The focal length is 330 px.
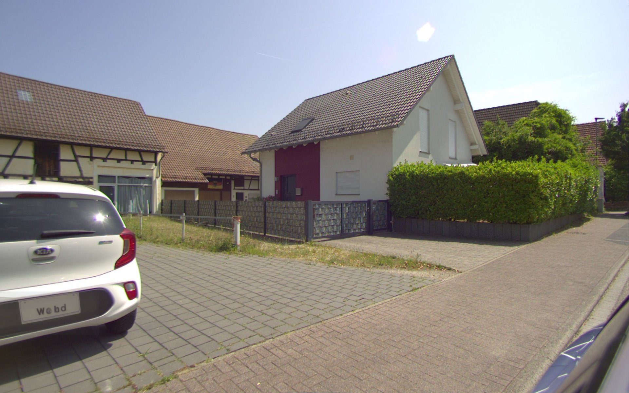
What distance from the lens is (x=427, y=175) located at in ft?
40.8

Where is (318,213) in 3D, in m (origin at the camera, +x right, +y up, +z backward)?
(0.29, -0.67, -10.77)

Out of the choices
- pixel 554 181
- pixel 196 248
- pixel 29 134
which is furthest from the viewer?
pixel 29 134

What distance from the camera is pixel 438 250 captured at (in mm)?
8724

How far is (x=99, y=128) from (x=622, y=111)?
37159mm

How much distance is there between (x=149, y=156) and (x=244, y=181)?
35.4ft

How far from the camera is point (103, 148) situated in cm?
2036

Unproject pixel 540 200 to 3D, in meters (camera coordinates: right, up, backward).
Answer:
(7.27, -0.24, -10.30)

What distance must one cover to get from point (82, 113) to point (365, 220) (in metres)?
20.0

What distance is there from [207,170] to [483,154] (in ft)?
71.1

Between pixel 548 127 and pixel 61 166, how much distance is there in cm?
3146

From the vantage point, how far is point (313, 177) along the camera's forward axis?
1727 cm

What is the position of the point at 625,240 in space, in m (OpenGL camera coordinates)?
(10.04, -1.47, -10.36)

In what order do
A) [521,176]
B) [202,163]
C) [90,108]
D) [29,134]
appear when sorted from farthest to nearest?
[202,163], [90,108], [29,134], [521,176]

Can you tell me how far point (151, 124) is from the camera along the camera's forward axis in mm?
28312

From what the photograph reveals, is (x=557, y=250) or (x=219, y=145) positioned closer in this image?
(x=557, y=250)

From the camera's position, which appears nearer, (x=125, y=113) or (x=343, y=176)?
(x=343, y=176)

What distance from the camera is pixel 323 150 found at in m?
16.8

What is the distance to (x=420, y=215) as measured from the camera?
1293cm

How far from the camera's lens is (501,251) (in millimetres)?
8350

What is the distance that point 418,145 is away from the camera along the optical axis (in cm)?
1551

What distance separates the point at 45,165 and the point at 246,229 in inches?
518
